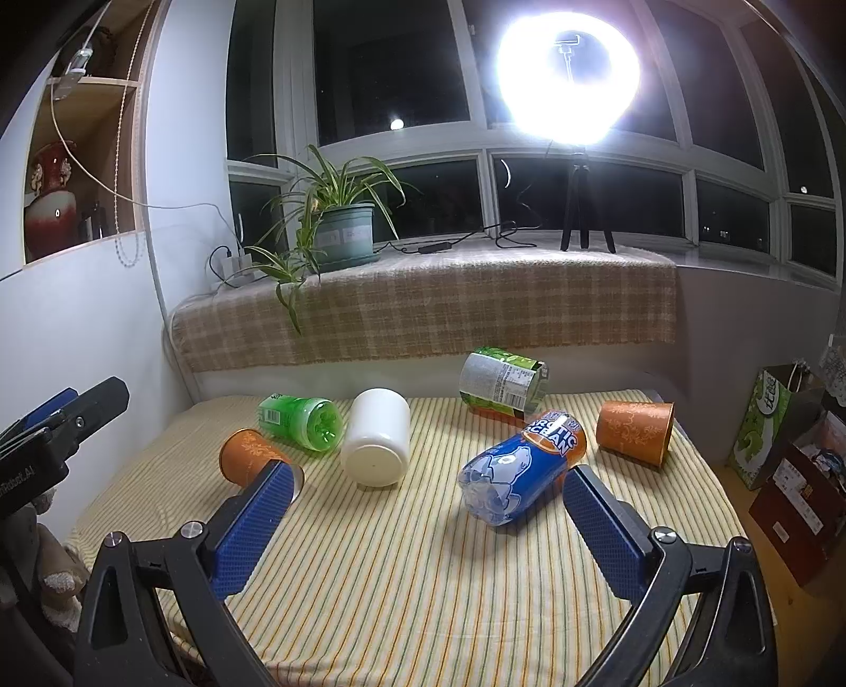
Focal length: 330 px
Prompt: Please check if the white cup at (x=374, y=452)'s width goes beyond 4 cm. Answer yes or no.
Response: Yes.

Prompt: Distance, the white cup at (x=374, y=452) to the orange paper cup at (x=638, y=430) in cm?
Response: 27.9

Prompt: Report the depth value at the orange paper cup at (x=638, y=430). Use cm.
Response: 29.0

